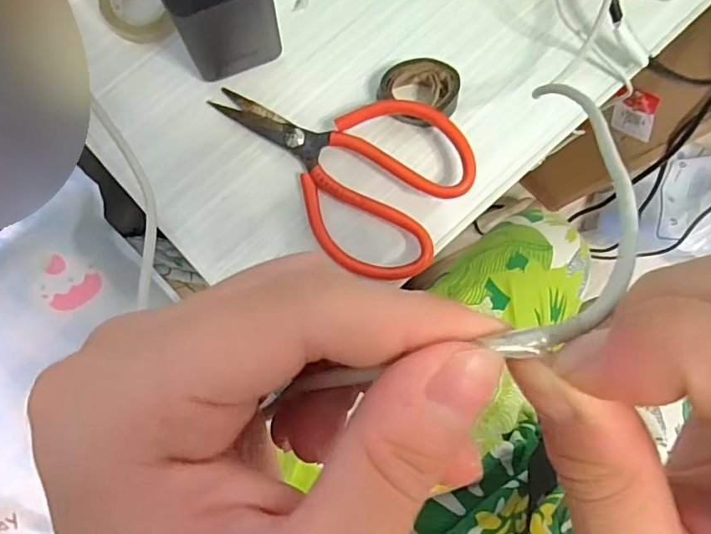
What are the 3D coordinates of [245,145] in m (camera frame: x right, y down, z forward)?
(-0.070, -0.078, 0.337)

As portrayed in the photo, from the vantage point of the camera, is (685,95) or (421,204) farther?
(685,95)

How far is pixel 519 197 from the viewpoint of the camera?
3.224 feet

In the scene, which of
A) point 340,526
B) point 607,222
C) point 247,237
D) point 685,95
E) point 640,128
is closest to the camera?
point 340,526

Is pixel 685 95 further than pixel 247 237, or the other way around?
pixel 685 95

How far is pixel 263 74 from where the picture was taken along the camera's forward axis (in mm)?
340

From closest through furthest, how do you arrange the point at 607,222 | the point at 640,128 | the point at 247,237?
the point at 247,237, the point at 640,128, the point at 607,222

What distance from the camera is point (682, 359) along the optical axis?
8.1cm

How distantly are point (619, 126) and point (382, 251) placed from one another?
0.506 metres

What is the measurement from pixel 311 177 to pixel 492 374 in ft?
0.792

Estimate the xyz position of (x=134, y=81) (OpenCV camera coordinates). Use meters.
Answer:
(-0.139, -0.117, 0.333)

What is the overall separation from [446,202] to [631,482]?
0.247 meters

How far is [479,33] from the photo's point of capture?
35.1 centimetres

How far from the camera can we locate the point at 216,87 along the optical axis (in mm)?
338

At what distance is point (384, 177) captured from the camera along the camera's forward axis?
1.106 ft

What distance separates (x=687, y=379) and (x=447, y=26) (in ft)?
1.056

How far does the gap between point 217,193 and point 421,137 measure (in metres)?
0.135

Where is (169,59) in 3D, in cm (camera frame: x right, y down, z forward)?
(-12.0, -13.4, 34.0)

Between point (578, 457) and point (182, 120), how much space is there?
307 mm

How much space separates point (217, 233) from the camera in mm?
328

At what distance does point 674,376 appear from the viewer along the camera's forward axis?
8.2cm

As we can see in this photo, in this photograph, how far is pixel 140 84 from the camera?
33.4 centimetres
